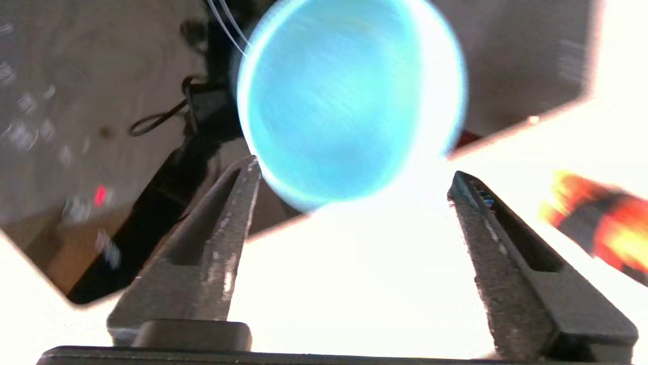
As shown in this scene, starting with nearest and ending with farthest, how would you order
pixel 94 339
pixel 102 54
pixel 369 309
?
1. pixel 102 54
2. pixel 94 339
3. pixel 369 309

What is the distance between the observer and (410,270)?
0.306m

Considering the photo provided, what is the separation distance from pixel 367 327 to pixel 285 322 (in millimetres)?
83

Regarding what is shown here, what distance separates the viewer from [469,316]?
0.358m

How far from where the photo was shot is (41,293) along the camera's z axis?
20.8 centimetres

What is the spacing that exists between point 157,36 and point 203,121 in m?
0.053

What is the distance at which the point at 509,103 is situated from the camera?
0.905 ft

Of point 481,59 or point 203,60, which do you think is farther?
point 481,59

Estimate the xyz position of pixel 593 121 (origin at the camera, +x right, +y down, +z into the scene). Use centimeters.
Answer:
(25.6, -6.1, 31.6)

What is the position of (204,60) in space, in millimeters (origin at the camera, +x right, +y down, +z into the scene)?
(-74, -76, 200)

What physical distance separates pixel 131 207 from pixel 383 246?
193mm

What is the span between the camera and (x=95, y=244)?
20.3 centimetres

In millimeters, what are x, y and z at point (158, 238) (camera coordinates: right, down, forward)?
(-111, 35, 216)

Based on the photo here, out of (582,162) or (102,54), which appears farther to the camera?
(582,162)

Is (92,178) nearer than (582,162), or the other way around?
(92,178)

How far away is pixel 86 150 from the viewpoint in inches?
7.29

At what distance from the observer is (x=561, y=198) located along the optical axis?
28.1 cm

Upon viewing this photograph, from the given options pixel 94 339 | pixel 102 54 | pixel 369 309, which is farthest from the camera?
pixel 369 309

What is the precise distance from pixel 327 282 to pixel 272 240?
0.065 m

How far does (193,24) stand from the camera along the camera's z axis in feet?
0.627

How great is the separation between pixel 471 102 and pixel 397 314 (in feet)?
0.673

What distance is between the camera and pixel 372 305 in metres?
0.304
